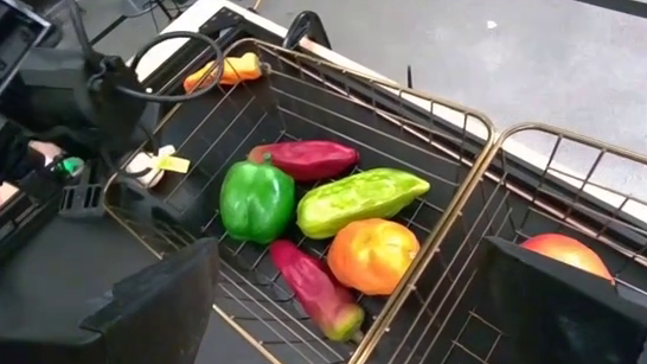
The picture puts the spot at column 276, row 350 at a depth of 36 centimetres.
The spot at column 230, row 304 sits 40 centimetres from the camera.
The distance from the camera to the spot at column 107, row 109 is 30 centimetres.
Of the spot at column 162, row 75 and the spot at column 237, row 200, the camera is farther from the spot at column 162, row 75.
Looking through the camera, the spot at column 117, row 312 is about 6 centimetres away.
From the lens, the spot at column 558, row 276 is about 8 centimetres away.
